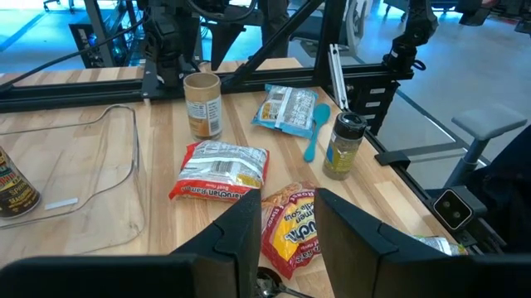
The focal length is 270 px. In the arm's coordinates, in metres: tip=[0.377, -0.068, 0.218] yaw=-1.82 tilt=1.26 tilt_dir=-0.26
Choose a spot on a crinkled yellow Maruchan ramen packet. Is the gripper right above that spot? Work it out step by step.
Crinkled yellow Maruchan ramen packet: at (290, 242)
Spot straight below the gripper: below the image
Gap right in the image ≈ 0.021 m
Gap up in the image ≈ 0.097 m
Image right, in the arm's axes = (cos(yaw), sin(yaw)) = (cos(-1.82), sin(-1.82)) = (-0.247, -0.969)
Image up, in the arm's axes = (-sin(yaw), cos(yaw)) = (0.969, -0.247)
Move = gap right × image right + gap up × image up = 0.021 × (-0.247, -0.969) + 0.097 × (0.969, -0.247) = (0.089, -0.044) m
New position = tip + move = (0.377, -0.068) + (0.089, -0.044) = (0.466, -0.112) m
Length of the move = √(0.089² + (-0.044)²) = 0.099 m
Lined up (within 0.02 m)? 0.099 ≥ 0.02, so no
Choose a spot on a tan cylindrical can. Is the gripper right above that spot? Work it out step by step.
Tan cylindrical can: at (202, 82)
Spot straight below the gripper: below the image
Gap right in the image ≈ -0.119 m
Gap up in the image ≈ 0.354 m
Image right, in the arm's axes = (cos(yaw), sin(yaw)) = (cos(-1.82), sin(-1.82)) = (-0.247, -0.969)
Image up, in the arm's axes = (-sin(yaw), cos(yaw)) = (0.969, -0.247)
Move = gap right × image right + gap up × image up = -0.119 × (-0.247, -0.969) + 0.354 × (0.969, -0.247) = (0.372, 0.028) m
New position = tip + move = (0.377, -0.068) + (0.372, 0.028) = (0.749, -0.040) m
Length of the move = √(0.372² + 0.028²) = 0.373 m
Lined up (within 0.02 m)? 0.373 ≥ 0.02, so no
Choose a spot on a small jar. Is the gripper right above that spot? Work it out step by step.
Small jar: at (351, 122)
Spot straight below the gripper: below the image
Gap right in the image ≈ 0.111 m
Gap up in the image ≈ 0.249 m
Image right, in the arm's axes = (cos(yaw), sin(yaw)) = (cos(-1.82), sin(-1.82)) = (-0.247, -0.969)
Image up, in the arm's axes = (-sin(yaw), cos(yaw)) = (0.969, -0.247)
Move = gap right × image right + gap up × image up = 0.111 × (-0.247, -0.969) + 0.249 × (0.969, -0.247) = (0.214, -0.169) m
New position = tip + move = (0.377, -0.068) + (0.214, -0.169) = (0.591, -0.237) m
Length of the move = √(0.214² + (-0.169)²) = 0.273 m
Lined up (within 0.02 m)? 0.273 ≥ 0.02, so no
